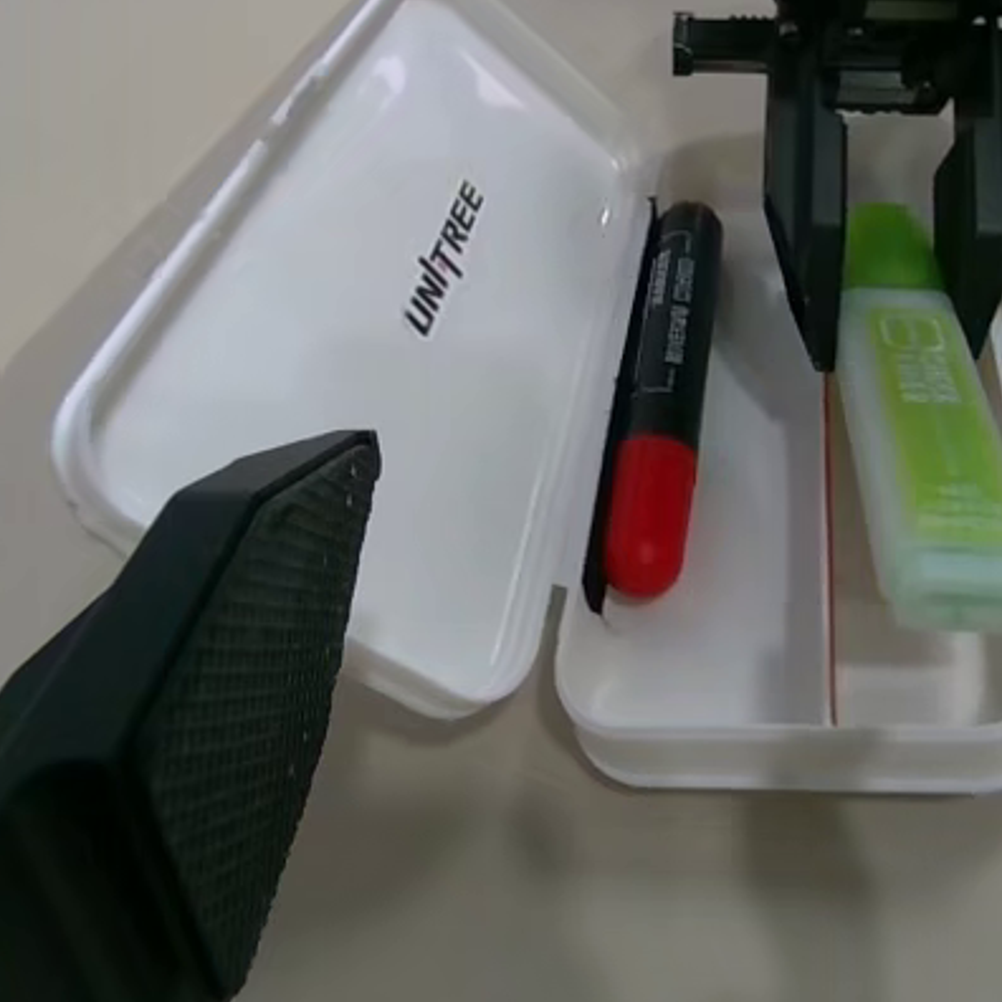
Width of the green marker @ (932, 456) greater than 1 centimetre? Yes.
I'm trying to figure out if the green marker @ (932, 456) or the white pencil case @ (449, 274) is closer to the camera. Which? green marker
